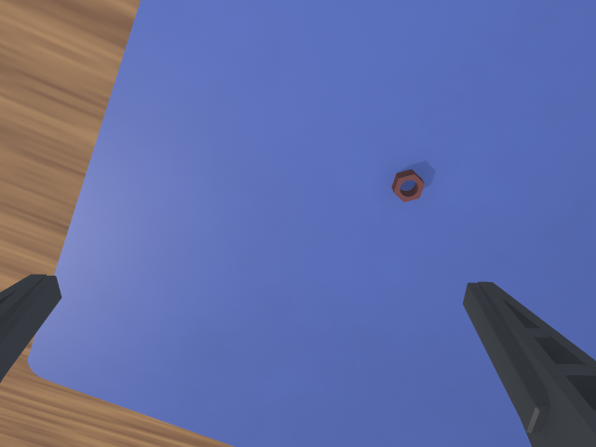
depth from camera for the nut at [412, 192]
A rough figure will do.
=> 9 inches
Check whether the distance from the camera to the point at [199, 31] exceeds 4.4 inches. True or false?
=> True
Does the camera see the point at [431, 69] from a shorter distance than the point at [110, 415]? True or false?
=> True
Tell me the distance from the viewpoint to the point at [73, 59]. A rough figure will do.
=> 8 inches
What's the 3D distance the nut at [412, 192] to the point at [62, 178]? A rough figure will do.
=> 7 inches
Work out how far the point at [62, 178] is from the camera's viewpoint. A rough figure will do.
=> 9 inches
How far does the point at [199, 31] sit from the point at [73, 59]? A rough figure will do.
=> 2 inches
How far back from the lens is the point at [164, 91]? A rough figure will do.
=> 8 inches
